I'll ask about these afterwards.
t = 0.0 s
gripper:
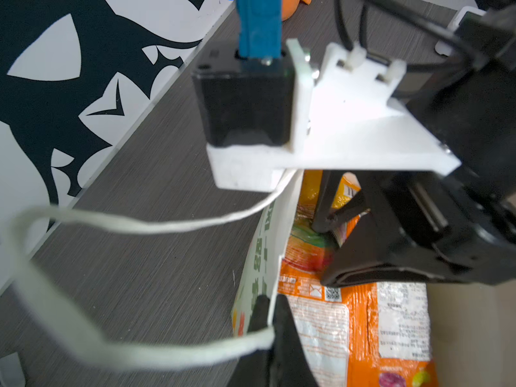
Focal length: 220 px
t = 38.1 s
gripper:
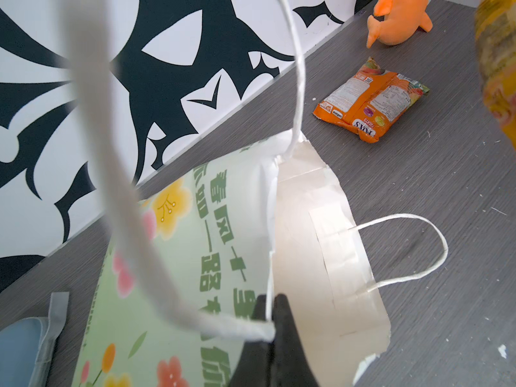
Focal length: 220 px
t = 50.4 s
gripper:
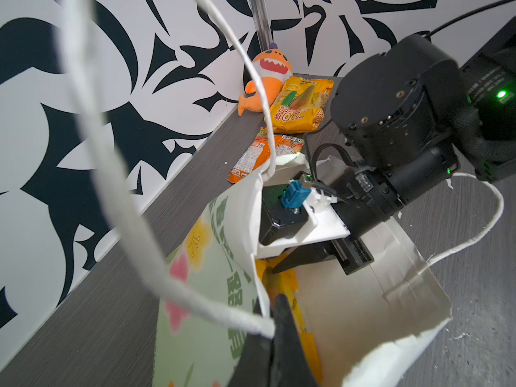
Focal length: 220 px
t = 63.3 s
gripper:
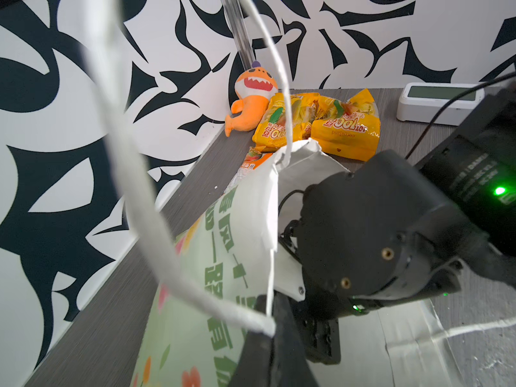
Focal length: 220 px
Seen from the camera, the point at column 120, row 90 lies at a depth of 18 inches.
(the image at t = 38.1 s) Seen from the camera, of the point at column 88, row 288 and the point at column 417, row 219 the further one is the point at column 88, row 288.
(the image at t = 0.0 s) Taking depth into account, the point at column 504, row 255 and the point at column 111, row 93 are 21 inches apart.
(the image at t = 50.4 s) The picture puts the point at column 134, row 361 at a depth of 14 inches.
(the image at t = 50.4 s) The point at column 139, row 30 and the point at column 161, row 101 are 5 inches apart.
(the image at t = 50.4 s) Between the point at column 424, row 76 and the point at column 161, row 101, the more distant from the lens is the point at column 161, row 101.
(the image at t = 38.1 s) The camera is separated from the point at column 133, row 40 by 13 inches.
